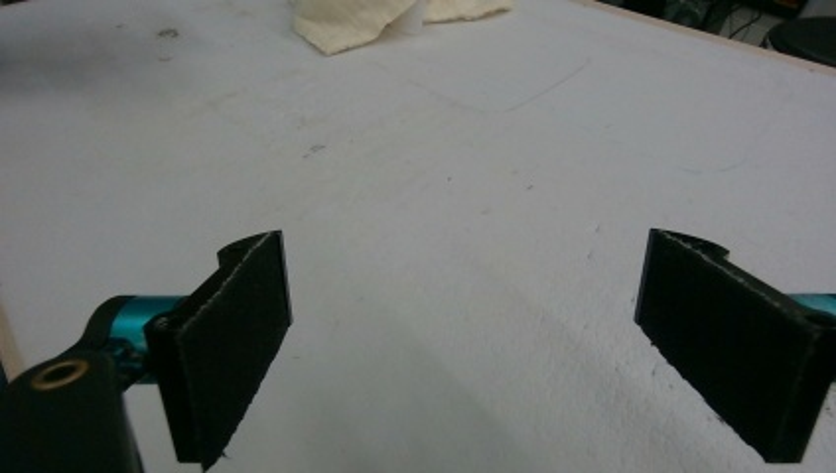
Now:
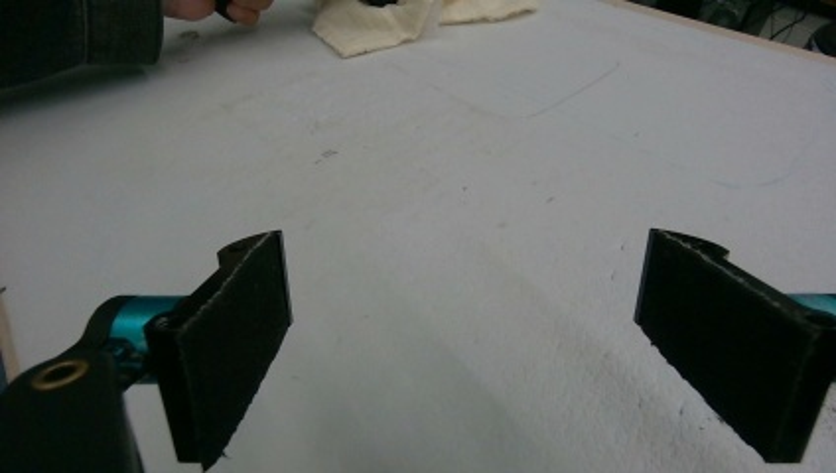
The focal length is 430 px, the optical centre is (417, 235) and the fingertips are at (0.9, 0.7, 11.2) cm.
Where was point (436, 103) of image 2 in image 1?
[418, 98]
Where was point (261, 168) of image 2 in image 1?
[250, 163]
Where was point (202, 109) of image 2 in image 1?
[187, 107]
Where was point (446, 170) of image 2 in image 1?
[431, 162]
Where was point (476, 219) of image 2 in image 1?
[461, 207]
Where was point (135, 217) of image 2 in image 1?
[126, 215]
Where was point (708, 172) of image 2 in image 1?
[674, 160]
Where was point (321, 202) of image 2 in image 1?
[312, 194]
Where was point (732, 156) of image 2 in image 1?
[695, 145]
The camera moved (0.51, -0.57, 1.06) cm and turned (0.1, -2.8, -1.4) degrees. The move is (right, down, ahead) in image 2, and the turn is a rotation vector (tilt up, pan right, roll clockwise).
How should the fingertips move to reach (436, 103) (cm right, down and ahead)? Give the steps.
Same point in image 1: (418, 98)
Lens distortion: small
Without the rotation = (418, 98) rotated by (-0.1, 2.8, 1.4) degrees = (442, 99)
Disparity in x = 442 − 436 = 6 px, too small to triangulate
Estimated depth ≈ 28.9 cm
Right of the camera = (x − centre x) × depth ÷ focal length = (436 − 417) × 28.9 ÷ 430 = 1.3 cm
Down from the camera = (y − centre y) × depth ÷ focal length = (103 − 235) × 28.9 ÷ 430 = -8.9 cm
From the fingertips = (right, down, depth) − fingertips = (1.3, -8.9, 28.9) − (0.9, 0.7, 11.2) = (0.4, -9.6, 17.7) cm
Between the fingers? no
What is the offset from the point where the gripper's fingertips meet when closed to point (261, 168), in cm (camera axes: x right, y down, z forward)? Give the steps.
Same point in image 1: (250, 163)
Lens distortion: small
Without the rotation = (250, 163) rotated by (-0.1, 2.8, 1.4) degrees = (276, 161)
Disparity in x = 276 − 261 = 15 px
Pixels from centre = 276 − 417 = -141 px
Depth = (focal length × move right − pixels from centre × move ahead) ÷ disparity = (430 × 0.51 − (-141) × 1.06) ÷ 15 = (219.3 − (-149.46)) ÷ 15 = 368.76 ÷ 15 = 24.6 cm
Right of the camera = (x − centre x) × depth ÷ focal length = (261 − 417) × 24.6 ÷ 430 = -8.9 cm
Down from the camera = (y − centre y) × depth ÷ focal length = (168 − 235) × 24.6 ÷ 430 = -3.8 cm
From the fingertips = (right, down, depth) − fingertips = (-8.9, -3.8, 24.6) − (0.9, 0.7, 11.2) = (-9.8, -4.5, 13.4) cm
Between the fingers? no
